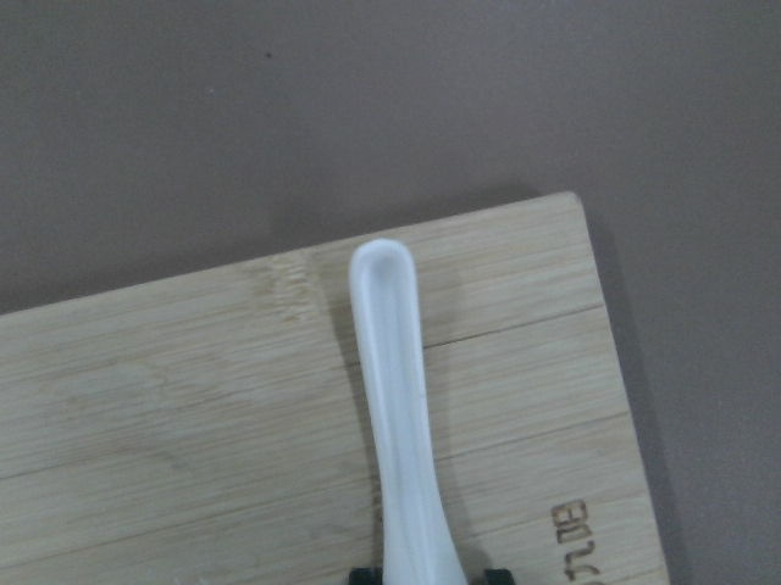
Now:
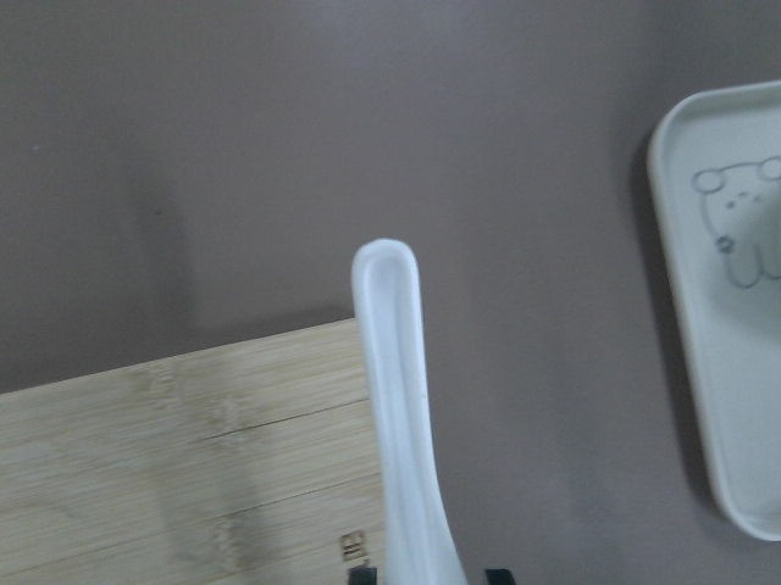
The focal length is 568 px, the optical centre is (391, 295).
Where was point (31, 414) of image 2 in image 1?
[119, 327]
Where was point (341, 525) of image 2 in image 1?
[551, 492]
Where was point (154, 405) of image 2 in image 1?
[283, 314]
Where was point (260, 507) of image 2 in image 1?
[435, 462]
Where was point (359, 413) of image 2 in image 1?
[570, 332]
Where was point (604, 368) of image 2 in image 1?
out of view
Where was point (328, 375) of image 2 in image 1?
[527, 274]
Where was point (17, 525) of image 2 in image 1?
[107, 479]
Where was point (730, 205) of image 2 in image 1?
out of view
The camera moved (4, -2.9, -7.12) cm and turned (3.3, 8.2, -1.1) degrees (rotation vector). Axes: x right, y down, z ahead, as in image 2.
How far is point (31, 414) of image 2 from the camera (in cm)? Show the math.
In image 1: (119, 327)
Lens distortion: small
Corrected for the turn = (119, 327) rotated by (-3.3, -8.2, 1.1) degrees = (8, 358)
Parallax in y = 358 - 414 = -56 px
Pixels from centre = 358 - 295 = 63 px
Depth = (focal length * move down - pixels from centre * move ahead) / parallax = (568 * (-2.9) - 63 * (-7.12)) / (-56) = (-1647.2 - (-448.56)) / (-56) = -1198.64 / (-56) = 21.4 cm
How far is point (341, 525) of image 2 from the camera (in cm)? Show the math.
In image 1: (551, 492)
Lens distortion: small
Corrected for the turn = (551, 492) rotated by (-3.3, -8.2, 1.1) degrees = (465, 525)
Parallax in x = 465 - 341 = 124 px
Pixels from centre = 465 - 391 = 74 px
Depth = (focal length * move right - pixels from centre * move ahead) / parallax = (568 * 4 - 74 * (-7.12)) / 124 = (2272 - (-526.88)) / 124 = 2798.88 / 124 = 22.6 cm
